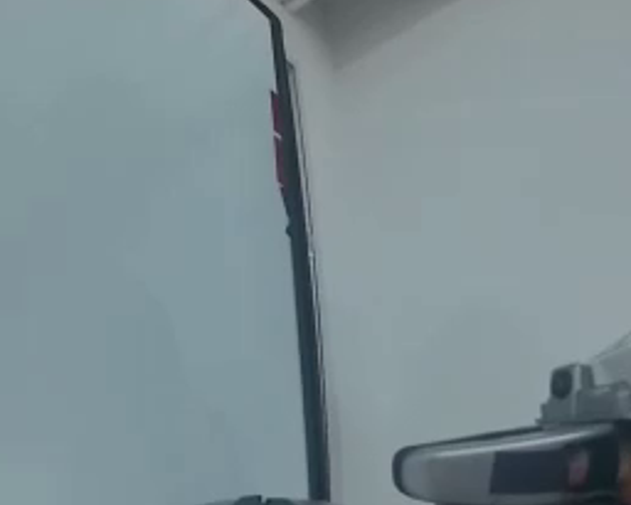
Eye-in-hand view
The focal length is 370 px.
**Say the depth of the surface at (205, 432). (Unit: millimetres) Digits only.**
184

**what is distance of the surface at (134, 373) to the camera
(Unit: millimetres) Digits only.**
163

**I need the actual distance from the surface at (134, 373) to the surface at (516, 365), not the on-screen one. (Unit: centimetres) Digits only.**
86.7

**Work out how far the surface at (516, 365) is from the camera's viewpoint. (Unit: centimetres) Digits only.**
79.7

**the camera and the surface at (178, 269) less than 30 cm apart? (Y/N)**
Y

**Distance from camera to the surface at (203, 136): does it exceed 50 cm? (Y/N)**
N

